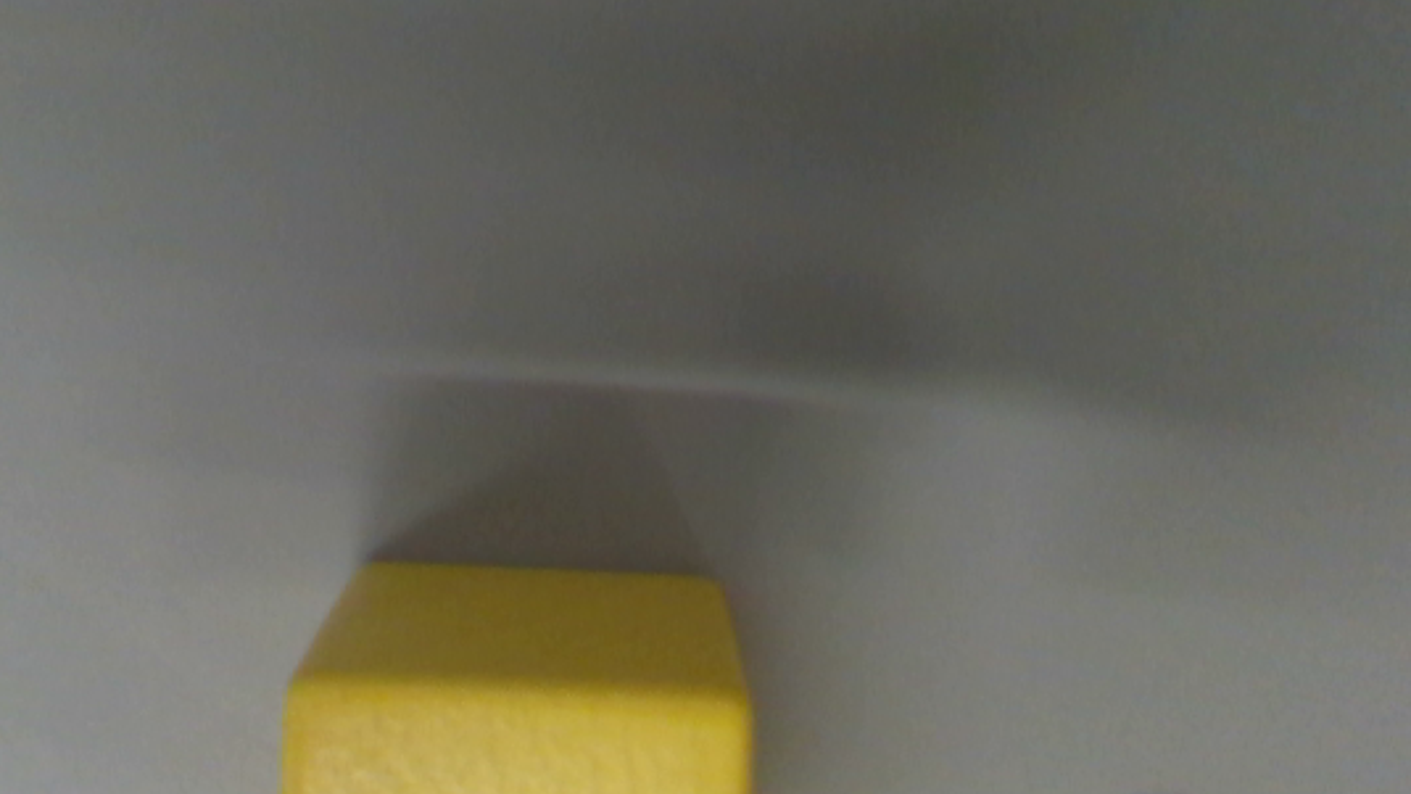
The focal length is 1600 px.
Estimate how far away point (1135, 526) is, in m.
0.187
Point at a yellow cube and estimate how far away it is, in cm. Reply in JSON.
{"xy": [505, 732], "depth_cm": 14.8}
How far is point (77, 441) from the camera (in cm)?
18.9
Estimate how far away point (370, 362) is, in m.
0.187
